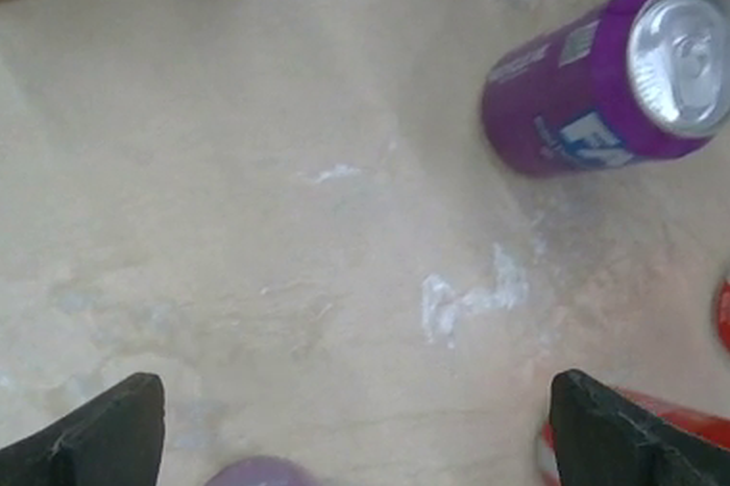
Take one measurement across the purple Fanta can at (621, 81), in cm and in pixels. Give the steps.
Actual size ≈ 5.8 cm
Edges: (588, 15), (659, 157)
Size in the image = √((659 − 588)² + (157 − 15)²) = 159 px
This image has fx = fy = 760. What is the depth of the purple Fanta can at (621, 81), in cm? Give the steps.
Depth = focal length × actual size ÷ size in the image = 760 × 5.8 ÷ 159 = 27.7 cm
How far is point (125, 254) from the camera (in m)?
0.325
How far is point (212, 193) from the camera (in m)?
0.333
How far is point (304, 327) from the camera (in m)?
0.349
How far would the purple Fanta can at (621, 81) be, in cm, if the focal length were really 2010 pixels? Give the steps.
Depth = focal length × actual size ÷ size in the image = 2010 × 5.8 ÷ 159 = 73.3 cm
